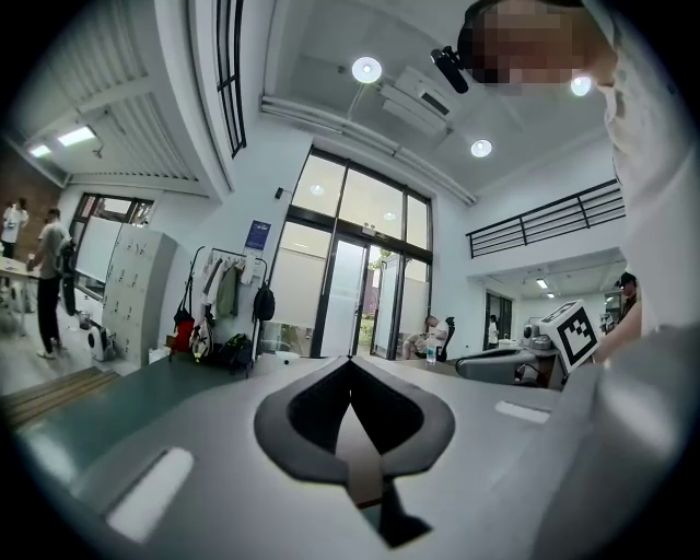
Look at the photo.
So how far away from us is point (247, 224) in this picture, in m?

Approx. 2.21m

Out of the coat rack at (223, 313) and point (357, 259), which one is the farther away?

Point (357, 259)

the depth at point (225, 308), in m?

Approx. 1.63m

